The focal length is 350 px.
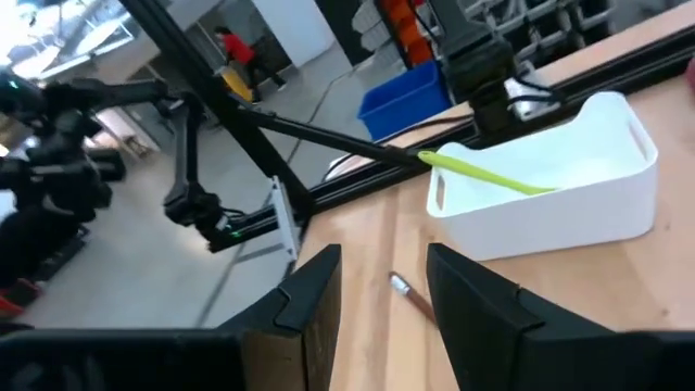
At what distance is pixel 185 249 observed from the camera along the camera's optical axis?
10.630ft

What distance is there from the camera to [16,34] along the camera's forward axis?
3.82 m

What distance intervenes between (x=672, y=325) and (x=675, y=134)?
22.9 cm

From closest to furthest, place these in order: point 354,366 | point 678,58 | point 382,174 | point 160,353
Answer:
point 160,353 < point 354,366 < point 678,58 < point 382,174

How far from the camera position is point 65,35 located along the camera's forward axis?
4060 mm

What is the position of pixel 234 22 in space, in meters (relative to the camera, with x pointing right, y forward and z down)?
(-1.537, 4.703, -2.367)

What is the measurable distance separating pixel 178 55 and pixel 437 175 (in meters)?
0.41

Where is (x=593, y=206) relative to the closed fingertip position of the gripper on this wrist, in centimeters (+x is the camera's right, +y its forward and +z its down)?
(19.8, 18.9, -1.2)

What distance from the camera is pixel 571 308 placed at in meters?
0.30

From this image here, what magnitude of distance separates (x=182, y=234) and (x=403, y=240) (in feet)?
11.59

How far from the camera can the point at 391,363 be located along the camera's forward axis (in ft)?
1.16

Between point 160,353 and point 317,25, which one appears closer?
point 160,353

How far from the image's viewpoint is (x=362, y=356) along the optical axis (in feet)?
1.24

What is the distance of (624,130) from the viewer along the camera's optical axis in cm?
33.4

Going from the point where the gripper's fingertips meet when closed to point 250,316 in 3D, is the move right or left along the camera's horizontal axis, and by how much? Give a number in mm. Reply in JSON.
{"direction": "left", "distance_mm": 28}

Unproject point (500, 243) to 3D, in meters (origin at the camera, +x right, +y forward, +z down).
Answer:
(0.153, 0.356, 0.045)

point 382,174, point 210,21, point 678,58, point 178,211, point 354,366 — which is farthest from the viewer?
point 210,21

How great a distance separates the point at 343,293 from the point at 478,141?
0.30 m

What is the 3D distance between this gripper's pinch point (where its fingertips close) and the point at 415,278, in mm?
327

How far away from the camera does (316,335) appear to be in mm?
68

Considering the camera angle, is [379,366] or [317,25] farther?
[317,25]

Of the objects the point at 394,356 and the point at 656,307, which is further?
the point at 394,356

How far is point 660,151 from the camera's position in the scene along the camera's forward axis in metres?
0.37

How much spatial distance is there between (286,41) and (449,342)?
212.62 inches

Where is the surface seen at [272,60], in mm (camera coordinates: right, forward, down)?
(-1089, 4999, -1969)

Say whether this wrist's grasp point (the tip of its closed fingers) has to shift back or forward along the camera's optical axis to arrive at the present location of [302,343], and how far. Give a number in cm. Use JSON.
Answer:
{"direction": "back", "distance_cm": 5.1}

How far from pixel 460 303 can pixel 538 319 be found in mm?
21
